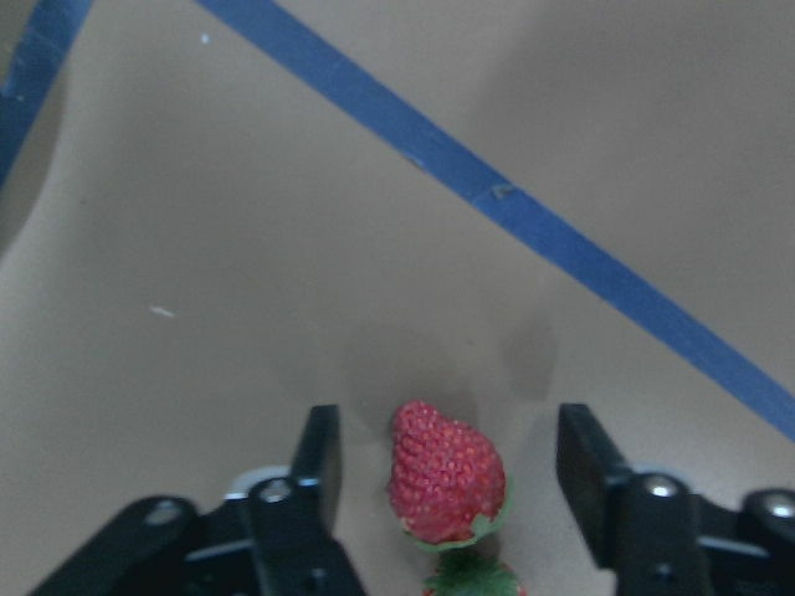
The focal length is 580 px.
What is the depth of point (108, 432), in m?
0.162
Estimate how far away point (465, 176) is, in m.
0.137
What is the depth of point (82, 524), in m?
0.174
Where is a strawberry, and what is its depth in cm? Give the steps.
Position in the image: (449, 483)
Opposite edges: (447, 419), (447, 548)
Apparent size = 548 − 419 = 129 px
Physical size ≈ 3.1 cm
Distance from the camera = focal length × physical size ÷ apparent size = 580 × 3.1 ÷ 129 = 13.9 cm
